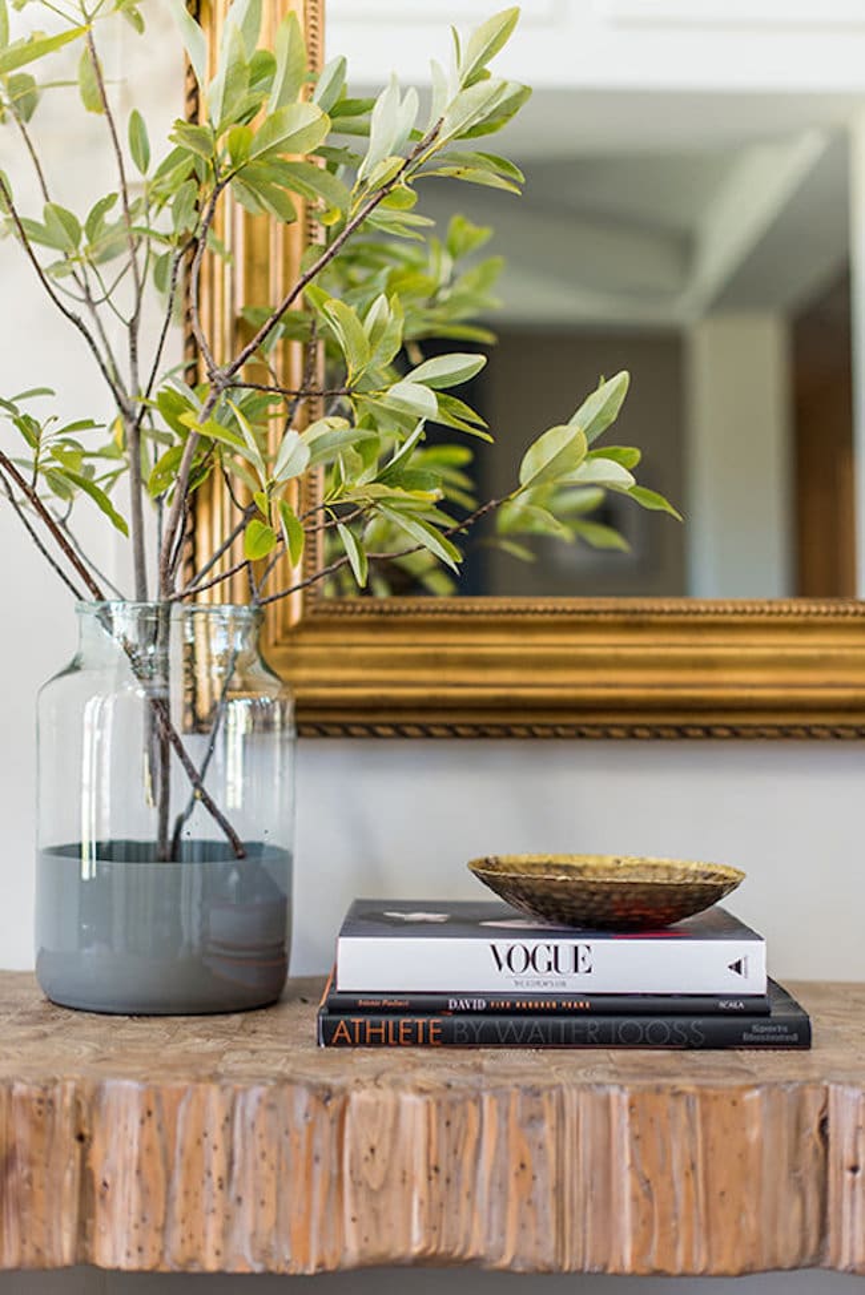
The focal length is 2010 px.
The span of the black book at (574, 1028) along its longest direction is 0.35 metres.
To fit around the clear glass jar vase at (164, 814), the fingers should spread 0.19 metres.
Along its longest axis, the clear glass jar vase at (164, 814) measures 0.31 metres.
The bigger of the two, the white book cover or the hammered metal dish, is the white book cover.
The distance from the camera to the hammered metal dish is 1.45 metres.
